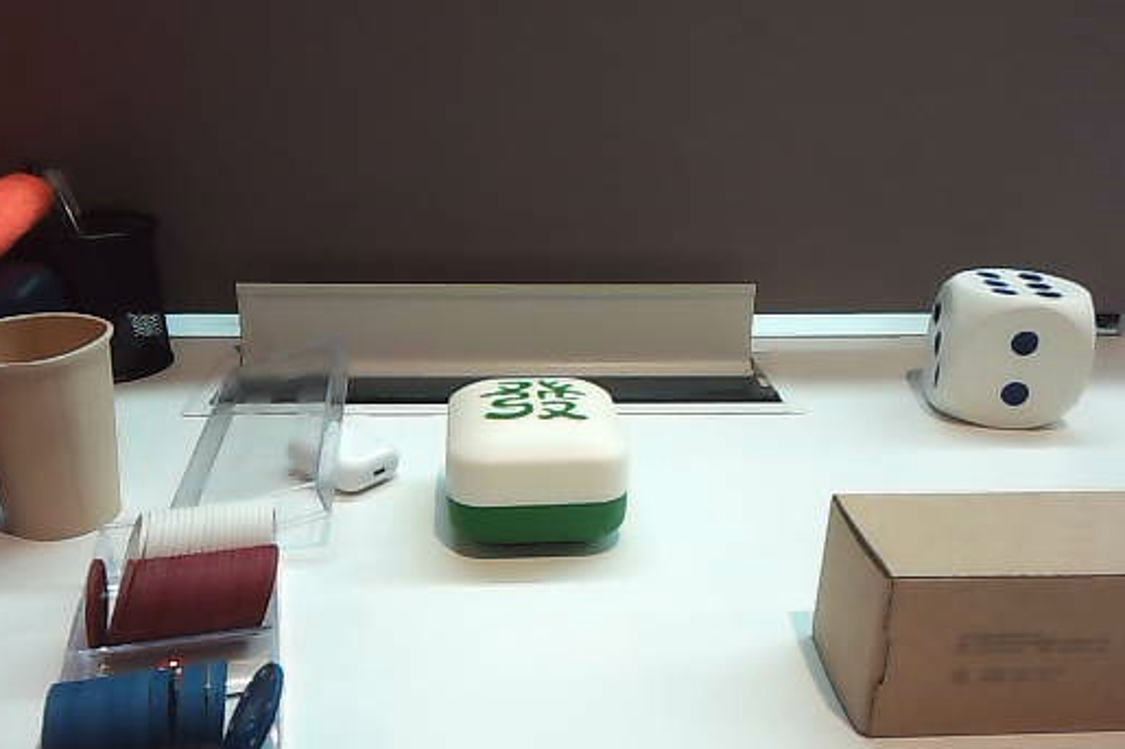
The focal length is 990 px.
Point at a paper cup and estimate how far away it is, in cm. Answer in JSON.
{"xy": [31, 374], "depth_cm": 44.8}
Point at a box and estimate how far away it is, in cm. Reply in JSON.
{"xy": [973, 612], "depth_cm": 34.0}
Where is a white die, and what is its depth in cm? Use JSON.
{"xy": [1010, 339], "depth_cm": 59.6}
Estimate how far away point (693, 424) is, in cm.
62.4
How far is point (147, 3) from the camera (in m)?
0.647
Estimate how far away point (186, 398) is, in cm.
65.7
